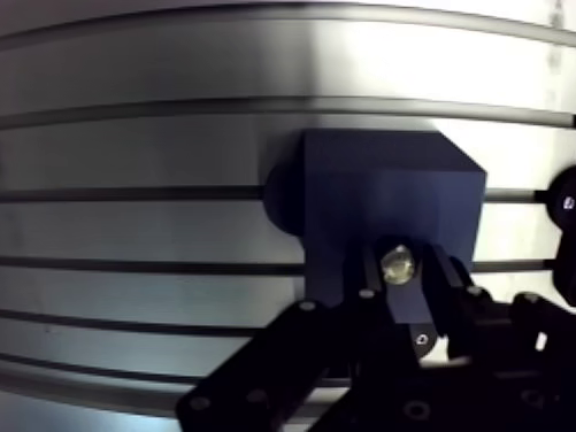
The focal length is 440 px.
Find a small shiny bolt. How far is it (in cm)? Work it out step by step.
Position in the image: (398, 263)
Edges: (397, 246), (397, 284)
Span in pixels = 284 - 246 = 38 px
Physical span ≈ 1.6 cm
Depth = focal length × physical span / span in pixels = 440 × 1.6 / 38 = 18.5 cm
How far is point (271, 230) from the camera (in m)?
0.256
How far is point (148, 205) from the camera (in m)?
0.246
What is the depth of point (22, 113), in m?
0.217
